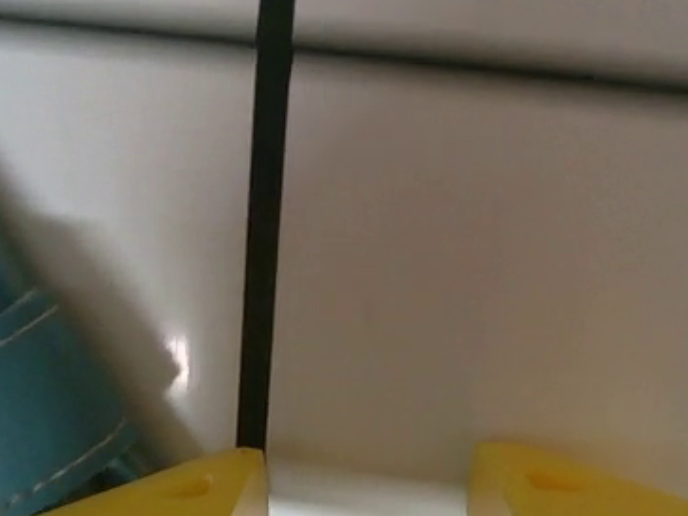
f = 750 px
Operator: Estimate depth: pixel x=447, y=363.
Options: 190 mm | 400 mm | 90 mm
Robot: 90 mm
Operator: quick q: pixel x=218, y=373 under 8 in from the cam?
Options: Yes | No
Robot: Yes
